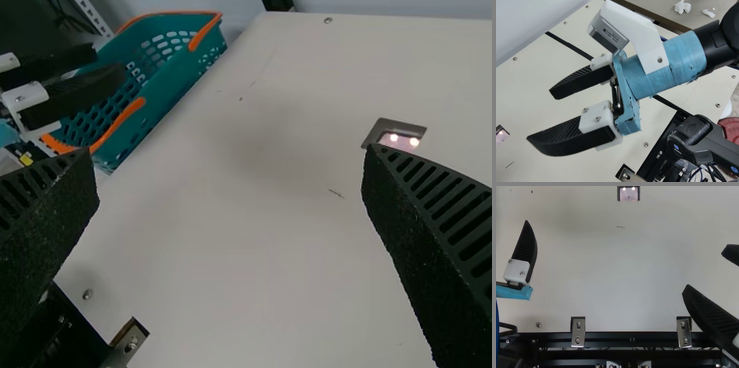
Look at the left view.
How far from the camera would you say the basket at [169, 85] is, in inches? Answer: 27.2 inches
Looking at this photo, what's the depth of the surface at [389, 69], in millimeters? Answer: 541 millimeters
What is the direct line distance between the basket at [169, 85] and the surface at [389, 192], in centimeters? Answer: 63.6 centimeters
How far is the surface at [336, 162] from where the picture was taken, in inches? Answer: 19.3 inches
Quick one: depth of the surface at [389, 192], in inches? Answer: 4.0 inches
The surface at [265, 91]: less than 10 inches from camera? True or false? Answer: false
